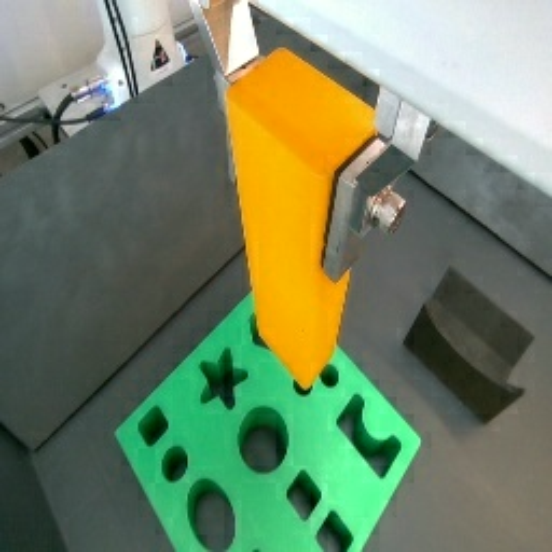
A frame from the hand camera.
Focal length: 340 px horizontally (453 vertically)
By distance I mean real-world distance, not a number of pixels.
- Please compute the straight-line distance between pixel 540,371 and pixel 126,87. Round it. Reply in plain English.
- Close to 0.70 m.
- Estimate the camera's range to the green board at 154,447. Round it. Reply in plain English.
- The green board at 154,447 sits about 0.34 m away.
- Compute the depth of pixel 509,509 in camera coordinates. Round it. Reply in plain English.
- Around 0.37 m.
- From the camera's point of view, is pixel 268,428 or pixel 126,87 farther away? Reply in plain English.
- It would be pixel 126,87.
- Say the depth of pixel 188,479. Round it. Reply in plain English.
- The camera is 0.33 m from pixel 188,479.
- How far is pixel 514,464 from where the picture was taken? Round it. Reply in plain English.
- 0.39 m, roughly.
